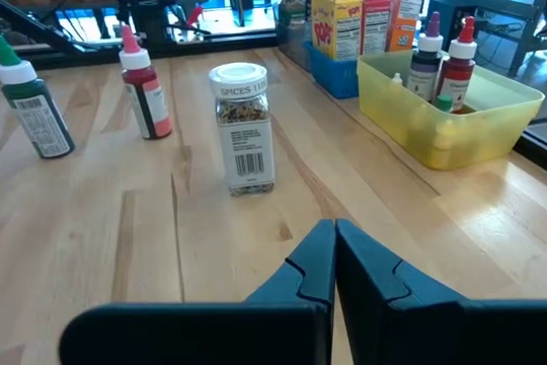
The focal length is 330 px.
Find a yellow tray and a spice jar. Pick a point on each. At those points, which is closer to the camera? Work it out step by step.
Yellow tray: at (451, 141), depth ≈ 30.9 cm
Spice jar: at (237, 79), depth ≈ 24.2 cm
Comparison: 24.2 < 30.9
Answer: spice jar
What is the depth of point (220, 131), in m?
0.257
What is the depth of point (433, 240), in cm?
26.1
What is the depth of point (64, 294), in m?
0.220
